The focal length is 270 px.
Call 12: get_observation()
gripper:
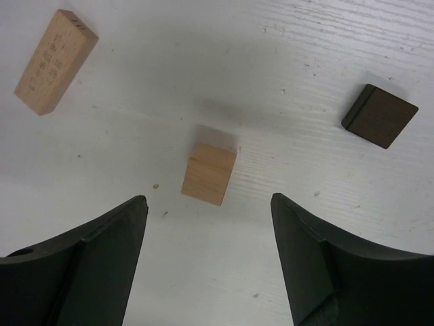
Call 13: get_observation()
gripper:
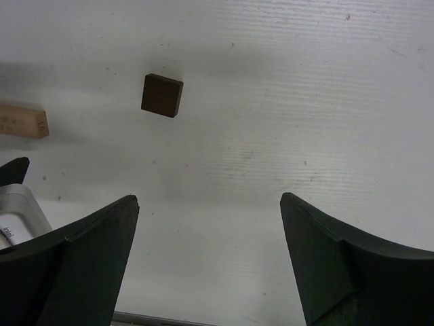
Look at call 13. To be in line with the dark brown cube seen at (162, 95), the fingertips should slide 0.04 metres left.
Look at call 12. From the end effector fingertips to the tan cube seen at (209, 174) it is 0.03 metres.
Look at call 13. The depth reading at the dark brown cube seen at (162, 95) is 0.22 metres.
